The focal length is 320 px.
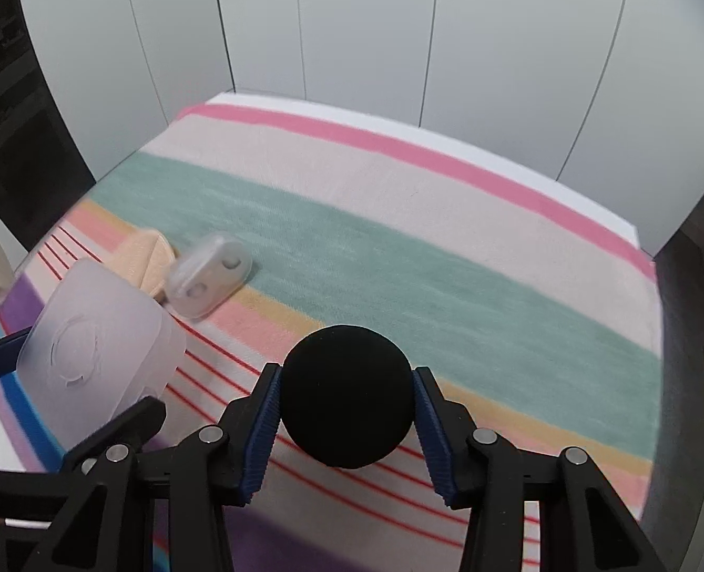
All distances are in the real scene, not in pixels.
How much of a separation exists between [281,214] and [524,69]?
811mm

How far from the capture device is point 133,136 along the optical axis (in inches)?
36.70

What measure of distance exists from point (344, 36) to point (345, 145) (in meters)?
0.846

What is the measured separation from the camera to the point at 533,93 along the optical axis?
2.134ft

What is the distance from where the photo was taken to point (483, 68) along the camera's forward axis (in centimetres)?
68.1

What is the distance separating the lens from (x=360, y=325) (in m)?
0.184

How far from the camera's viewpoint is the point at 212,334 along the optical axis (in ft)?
0.585

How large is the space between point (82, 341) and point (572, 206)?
1.213 ft

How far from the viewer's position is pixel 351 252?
0.695 ft

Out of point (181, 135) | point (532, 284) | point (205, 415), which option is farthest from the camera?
point (181, 135)

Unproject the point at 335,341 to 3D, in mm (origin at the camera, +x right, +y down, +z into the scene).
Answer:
(-6, 20, 118)

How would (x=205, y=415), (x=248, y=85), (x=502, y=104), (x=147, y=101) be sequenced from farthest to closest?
(x=248, y=85)
(x=147, y=101)
(x=502, y=104)
(x=205, y=415)

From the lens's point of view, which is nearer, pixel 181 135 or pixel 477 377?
pixel 477 377

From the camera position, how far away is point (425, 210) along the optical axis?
0.770 ft

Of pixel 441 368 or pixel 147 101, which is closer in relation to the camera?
pixel 441 368

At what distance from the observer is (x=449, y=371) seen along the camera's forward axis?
16.9cm

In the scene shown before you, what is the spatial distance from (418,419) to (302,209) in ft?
0.576

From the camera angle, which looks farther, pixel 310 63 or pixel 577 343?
pixel 310 63

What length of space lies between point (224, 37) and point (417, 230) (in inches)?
55.50

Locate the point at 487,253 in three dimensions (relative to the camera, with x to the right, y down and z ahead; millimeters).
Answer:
(96, -23, 214)

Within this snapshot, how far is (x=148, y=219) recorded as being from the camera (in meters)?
0.231

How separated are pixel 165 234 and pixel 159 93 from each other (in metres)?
1.157

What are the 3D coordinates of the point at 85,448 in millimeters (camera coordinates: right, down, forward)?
(-88, 54, 69)
